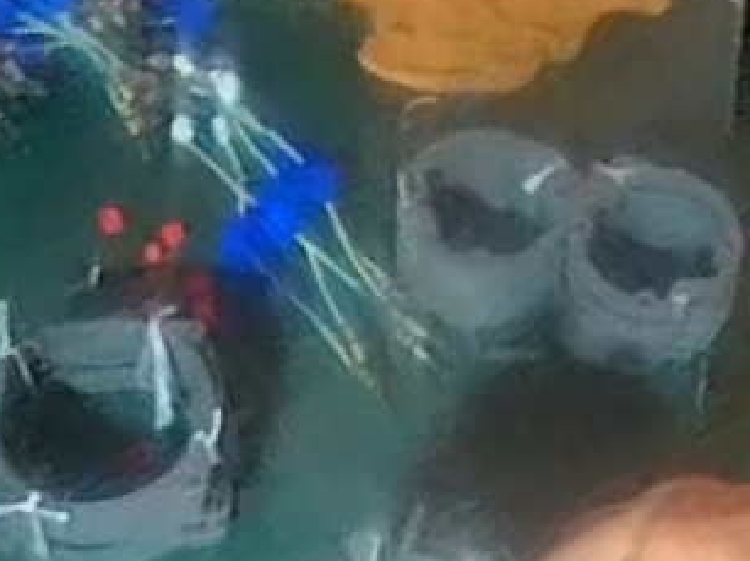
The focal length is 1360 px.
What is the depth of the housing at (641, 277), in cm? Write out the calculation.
Opposite edges: (647, 160), (647, 370)
True span ≈ 12.5 cm
Span in the image = 370 - 160 = 210 px
Distance = focal length · true span / span in the image = 1360 · 12.5 / 210 = 81.0 cm
